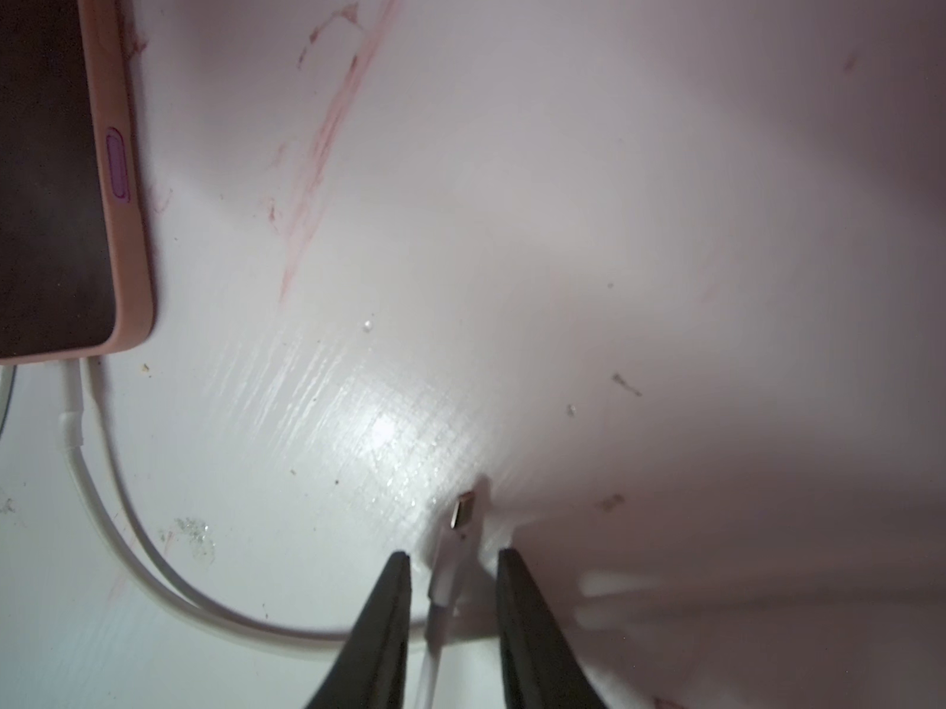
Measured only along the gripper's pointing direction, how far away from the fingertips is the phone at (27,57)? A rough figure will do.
3 inches.
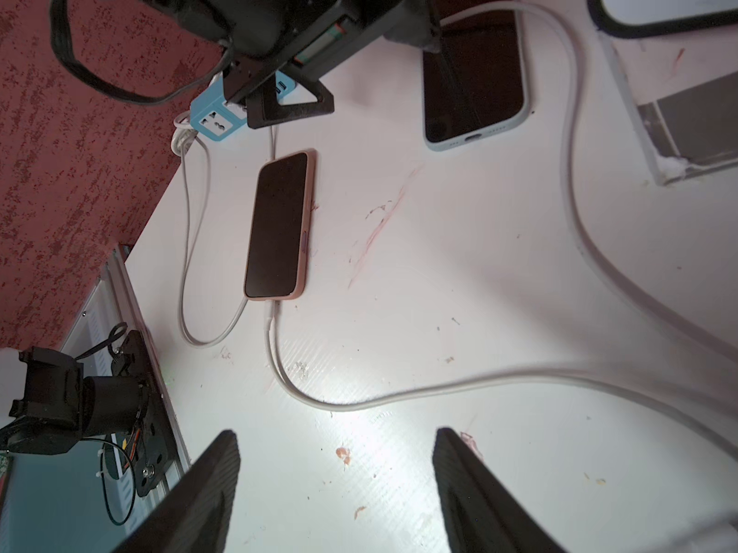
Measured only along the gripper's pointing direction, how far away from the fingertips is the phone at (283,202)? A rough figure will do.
10 inches.
